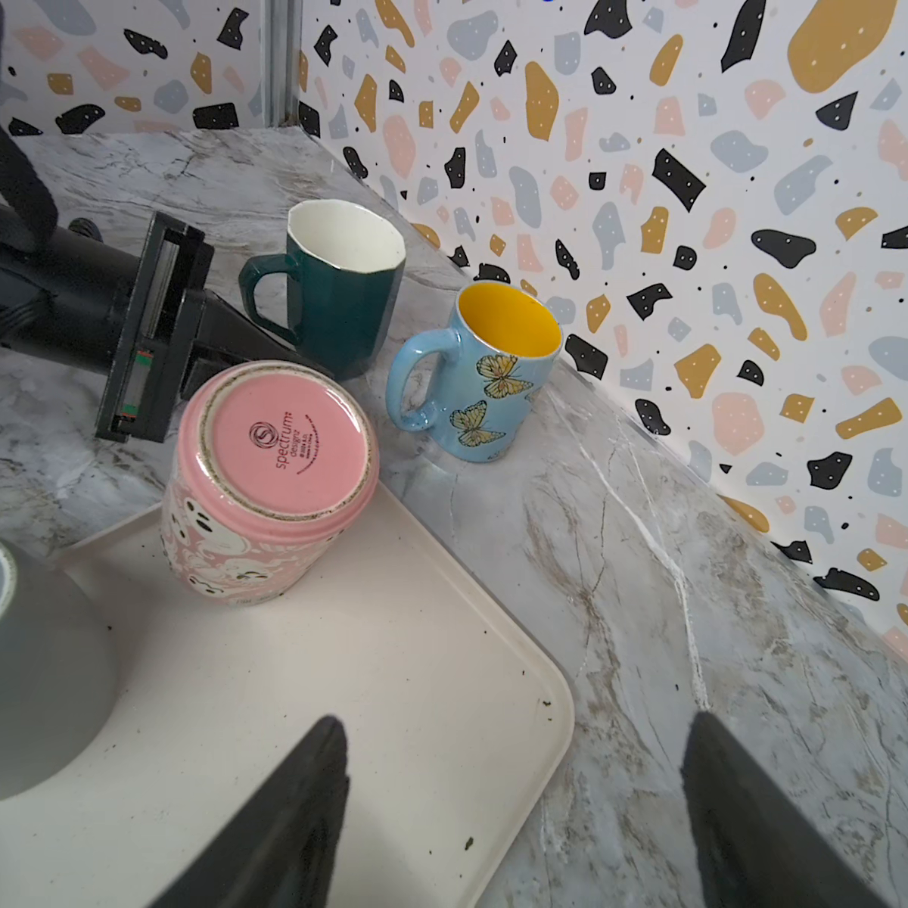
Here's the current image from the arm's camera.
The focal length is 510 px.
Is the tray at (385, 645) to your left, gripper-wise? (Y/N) Y
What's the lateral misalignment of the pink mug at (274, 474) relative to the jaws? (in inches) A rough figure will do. 4 inches left, approximately.
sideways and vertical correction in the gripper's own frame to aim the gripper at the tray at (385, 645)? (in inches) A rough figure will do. Aligning the claw with the tray at (385, 645) in the gripper's own frame takes 3 inches left and 6 inches down.
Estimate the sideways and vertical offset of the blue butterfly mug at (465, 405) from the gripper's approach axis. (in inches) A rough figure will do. The in-plane displacement from the gripper axis to the blue butterfly mug at (465, 405) amounts to 1 inch left and 2 inches down.
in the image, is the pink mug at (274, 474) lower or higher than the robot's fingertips In the image, the pink mug at (274, 474) appears higher than the robot's fingertips.
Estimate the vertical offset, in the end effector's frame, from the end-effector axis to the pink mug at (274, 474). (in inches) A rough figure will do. The TCP, moving up or down in the end effector's frame to center on the pink mug at (274, 474), needs to go 1 inch down.
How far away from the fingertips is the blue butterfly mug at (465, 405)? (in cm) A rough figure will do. About 30 centimetres from the blue butterfly mug at (465, 405).
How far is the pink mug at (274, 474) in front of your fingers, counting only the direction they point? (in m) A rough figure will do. 0.14 metres.
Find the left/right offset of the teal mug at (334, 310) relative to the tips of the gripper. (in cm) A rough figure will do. Close to 13 centimetres left.
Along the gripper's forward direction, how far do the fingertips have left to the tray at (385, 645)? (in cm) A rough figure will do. The tray at (385, 645) is 17 centimetres ahead.
